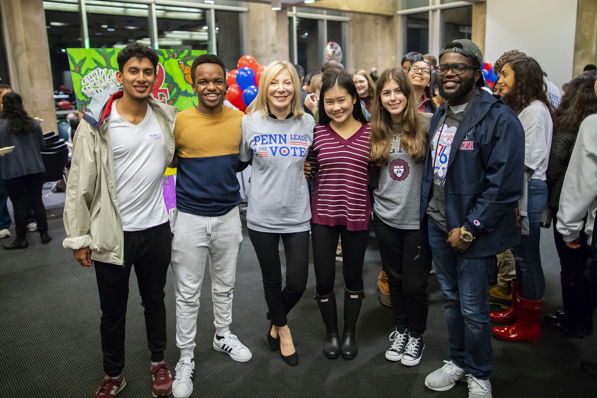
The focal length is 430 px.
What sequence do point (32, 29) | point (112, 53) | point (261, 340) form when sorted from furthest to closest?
point (32, 29), point (112, 53), point (261, 340)

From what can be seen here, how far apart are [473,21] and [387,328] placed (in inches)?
422

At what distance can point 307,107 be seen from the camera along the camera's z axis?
4180 millimetres

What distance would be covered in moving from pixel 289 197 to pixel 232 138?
1.35 feet

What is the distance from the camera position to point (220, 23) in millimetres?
10922

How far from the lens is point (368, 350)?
2.54 m

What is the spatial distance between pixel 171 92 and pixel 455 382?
3742mm

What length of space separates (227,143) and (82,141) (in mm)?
646

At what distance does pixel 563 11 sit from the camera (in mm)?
9320

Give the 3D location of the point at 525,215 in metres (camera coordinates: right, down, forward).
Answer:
(1.12, 0.08, 2.13)

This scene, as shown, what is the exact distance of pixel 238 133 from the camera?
7.20 ft

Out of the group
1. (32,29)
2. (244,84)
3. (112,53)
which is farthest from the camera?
(32,29)

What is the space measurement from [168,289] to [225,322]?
1.16 metres

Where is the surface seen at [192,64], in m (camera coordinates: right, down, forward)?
(-0.52, -0.66, 2.12)

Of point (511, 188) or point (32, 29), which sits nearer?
point (511, 188)

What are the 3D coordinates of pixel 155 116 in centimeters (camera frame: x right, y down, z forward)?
(-68, -39, 207)

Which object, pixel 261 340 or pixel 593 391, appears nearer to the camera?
pixel 593 391

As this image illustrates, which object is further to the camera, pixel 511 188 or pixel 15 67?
pixel 15 67

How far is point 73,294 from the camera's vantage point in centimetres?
344

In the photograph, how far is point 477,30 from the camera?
36.4 feet

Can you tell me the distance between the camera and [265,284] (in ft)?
7.63

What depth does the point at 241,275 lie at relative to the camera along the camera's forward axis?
3.71 m

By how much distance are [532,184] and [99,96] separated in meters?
2.32
